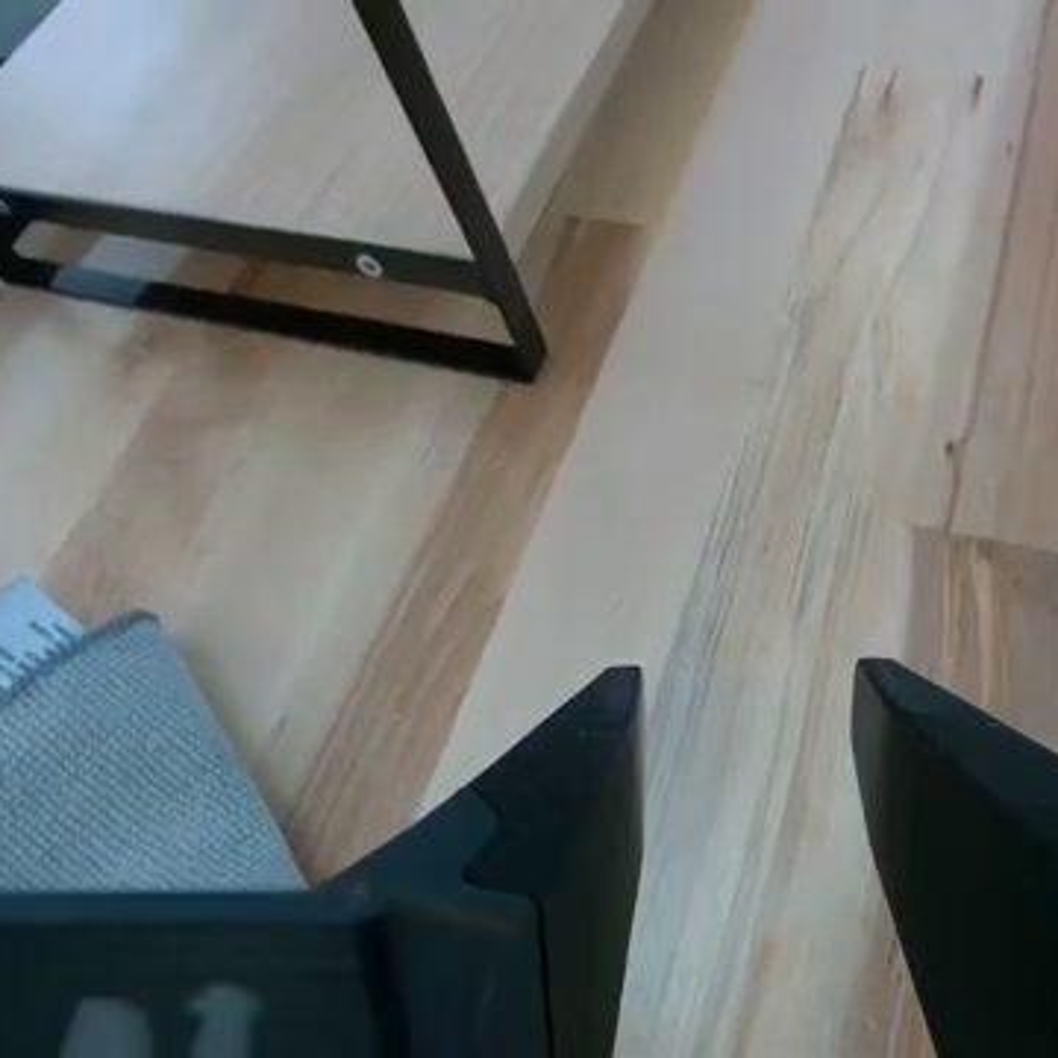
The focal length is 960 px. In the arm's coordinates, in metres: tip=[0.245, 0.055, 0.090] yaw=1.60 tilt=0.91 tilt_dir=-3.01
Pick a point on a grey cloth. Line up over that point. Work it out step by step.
Grey cloth: at (89, 771)
Going straight down, the gripper lands at: (771, 890)
Error right in the picture ≈ -0.137 m
Error up in the picture ≈ 0.020 m
Picture right, in the arm's axes = (cos(yaw), sin(yaw)) = (cos(1.60), sin(1.60)) = (-0.029, 1.000)
Picture up, in the arm's axes = (-sin(yaw), cos(yaw)) = (-1.000, -0.029)
Move = error right · picture right + error up · picture up = -0.137 · (-0.029, 1.000) + 0.020 · (-1.000, -0.029) = (-0.016, -0.138) m
Target = tip + move = (0.245, 0.055) + (-0.016, -0.138) = (0.229, -0.083) m
Distance to move = √((-0.016)² + (-0.138)²) = 0.139 m
Lined up before the move (within 0.02 m)? 0.139 ≥ 0.02, so no
